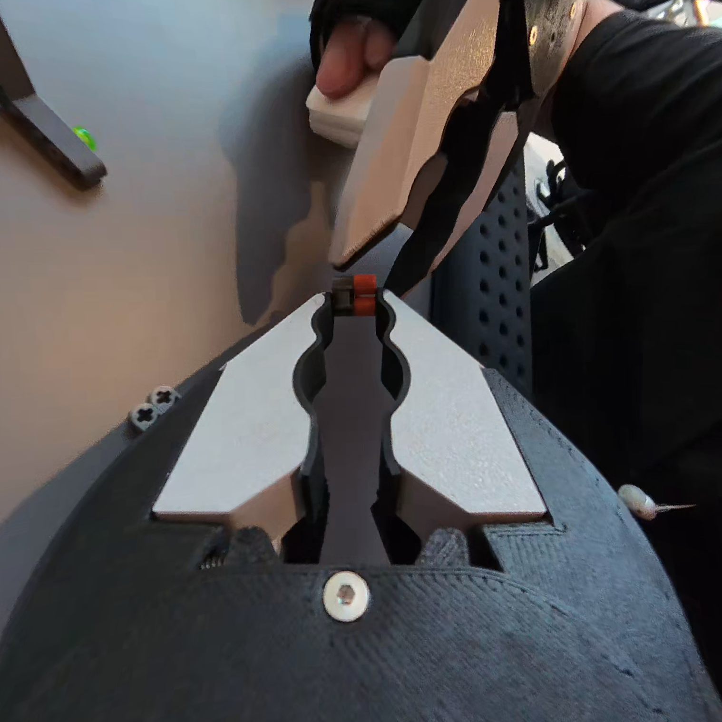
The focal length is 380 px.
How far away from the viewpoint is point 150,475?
7.2 centimetres

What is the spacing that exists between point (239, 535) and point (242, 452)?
0.017 meters

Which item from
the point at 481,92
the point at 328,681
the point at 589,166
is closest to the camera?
the point at 328,681

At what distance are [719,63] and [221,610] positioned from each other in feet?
1.309

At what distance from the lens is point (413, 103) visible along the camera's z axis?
0.107 m

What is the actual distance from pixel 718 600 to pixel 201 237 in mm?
313

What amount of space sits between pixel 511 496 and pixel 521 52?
163 millimetres

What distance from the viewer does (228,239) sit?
15.1 cm

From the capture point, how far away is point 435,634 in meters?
0.050

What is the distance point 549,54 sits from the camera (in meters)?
0.151

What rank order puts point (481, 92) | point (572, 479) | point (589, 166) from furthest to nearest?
point (589, 166) → point (481, 92) → point (572, 479)

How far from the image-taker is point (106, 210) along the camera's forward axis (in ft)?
0.401

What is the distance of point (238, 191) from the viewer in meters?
0.156

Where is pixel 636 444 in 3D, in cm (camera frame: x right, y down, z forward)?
(17.1, 5.0, 24.6)

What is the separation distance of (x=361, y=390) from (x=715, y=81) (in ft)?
1.056

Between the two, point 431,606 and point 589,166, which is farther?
point 589,166

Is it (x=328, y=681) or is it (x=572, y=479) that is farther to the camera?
(x=572, y=479)

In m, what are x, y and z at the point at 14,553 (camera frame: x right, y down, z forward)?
(-0.089, 0.048, 0.102)

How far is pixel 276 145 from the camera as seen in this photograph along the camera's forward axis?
0.172 m

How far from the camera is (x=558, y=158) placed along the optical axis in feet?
7.342

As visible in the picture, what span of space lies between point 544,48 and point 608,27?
231 mm

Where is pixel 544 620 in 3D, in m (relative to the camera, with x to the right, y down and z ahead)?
(0.023, 0.032, 0.051)

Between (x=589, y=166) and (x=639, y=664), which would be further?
(x=589, y=166)
